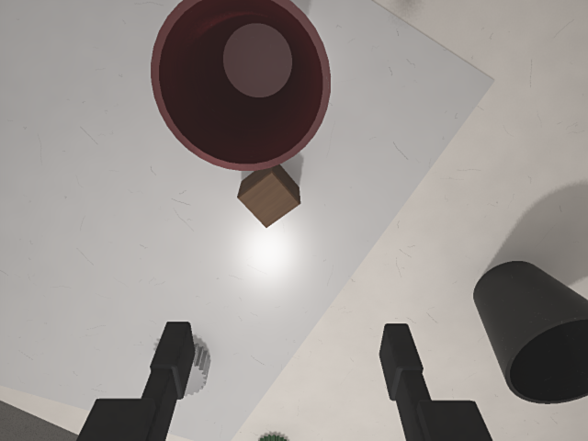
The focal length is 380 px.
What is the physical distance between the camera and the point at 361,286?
12.25 inches

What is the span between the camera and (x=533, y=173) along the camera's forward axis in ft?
0.878

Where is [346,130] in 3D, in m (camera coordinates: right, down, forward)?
(0.035, -0.059, 0.250)

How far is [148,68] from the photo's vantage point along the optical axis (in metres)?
0.229

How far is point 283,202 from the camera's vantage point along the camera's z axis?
24.1 centimetres

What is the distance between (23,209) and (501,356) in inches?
13.74

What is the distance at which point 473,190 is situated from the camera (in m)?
0.273

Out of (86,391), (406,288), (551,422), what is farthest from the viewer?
(551,422)

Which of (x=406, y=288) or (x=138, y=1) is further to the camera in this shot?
(x=406, y=288)

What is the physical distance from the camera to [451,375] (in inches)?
14.30

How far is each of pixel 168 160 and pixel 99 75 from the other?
0.063 meters

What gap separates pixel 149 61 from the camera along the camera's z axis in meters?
0.228

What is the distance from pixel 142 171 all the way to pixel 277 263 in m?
0.119

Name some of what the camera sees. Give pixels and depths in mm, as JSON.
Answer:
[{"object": "cup", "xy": [241, 80], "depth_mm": 230}, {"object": "block", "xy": [269, 194], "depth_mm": 238}]

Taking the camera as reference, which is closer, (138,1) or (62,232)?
(138,1)

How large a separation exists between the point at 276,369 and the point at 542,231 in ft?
0.830

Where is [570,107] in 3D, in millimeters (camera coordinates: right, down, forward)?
(180, -73, 247)

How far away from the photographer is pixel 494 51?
230 millimetres
